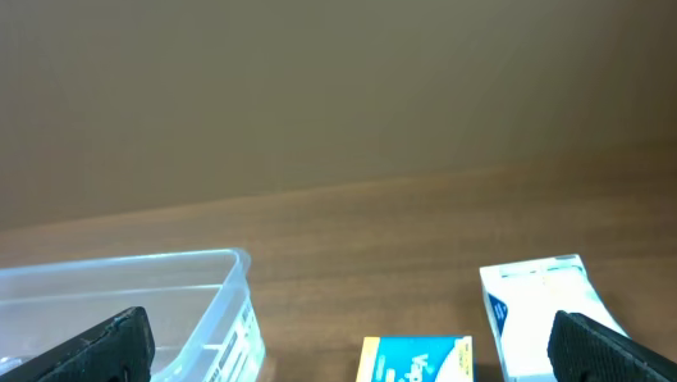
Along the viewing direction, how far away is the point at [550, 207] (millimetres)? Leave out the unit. 473
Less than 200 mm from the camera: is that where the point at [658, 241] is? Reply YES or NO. NO
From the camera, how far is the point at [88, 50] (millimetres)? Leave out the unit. 602
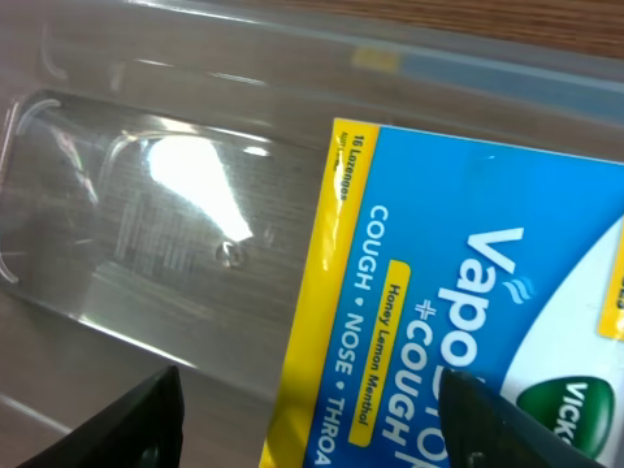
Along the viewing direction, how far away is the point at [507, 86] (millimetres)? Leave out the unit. 166
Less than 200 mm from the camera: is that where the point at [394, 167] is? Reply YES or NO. YES
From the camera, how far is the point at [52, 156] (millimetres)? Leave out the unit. 223
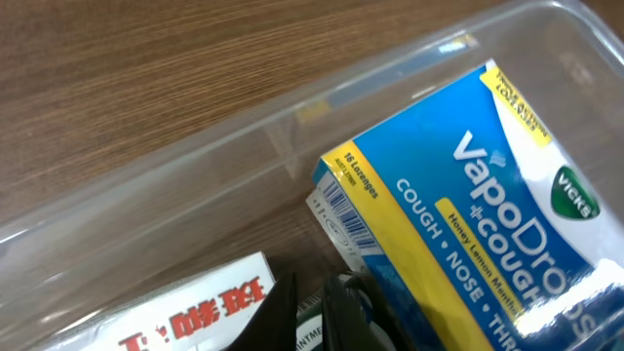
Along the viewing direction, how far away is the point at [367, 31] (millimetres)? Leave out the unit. 213
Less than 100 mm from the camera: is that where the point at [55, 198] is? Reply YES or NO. NO
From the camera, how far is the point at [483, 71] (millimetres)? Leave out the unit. 112
